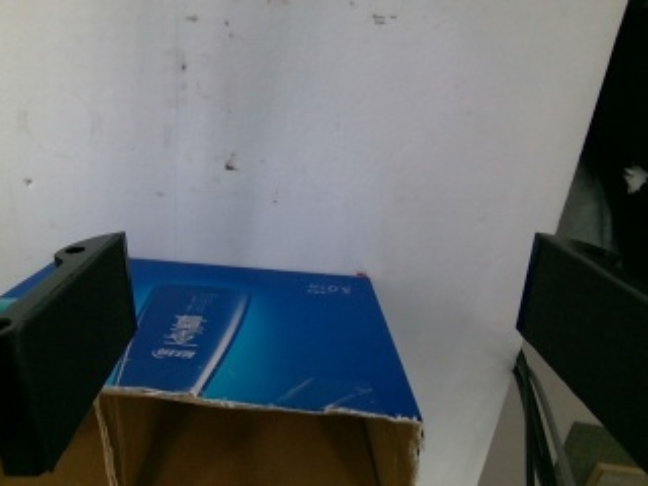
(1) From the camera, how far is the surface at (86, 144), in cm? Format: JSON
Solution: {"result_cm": 31.2}
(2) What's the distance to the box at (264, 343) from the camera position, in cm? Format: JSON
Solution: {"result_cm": 24.9}
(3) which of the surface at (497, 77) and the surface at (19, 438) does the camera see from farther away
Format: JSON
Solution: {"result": "surface at (497, 77)"}
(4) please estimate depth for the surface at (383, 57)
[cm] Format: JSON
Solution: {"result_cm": 30.8}
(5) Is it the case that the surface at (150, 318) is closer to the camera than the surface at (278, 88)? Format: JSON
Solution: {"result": true}
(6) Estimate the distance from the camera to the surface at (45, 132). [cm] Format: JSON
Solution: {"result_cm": 30.7}
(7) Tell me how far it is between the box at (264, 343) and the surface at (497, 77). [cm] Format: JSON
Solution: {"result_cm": 24.3}
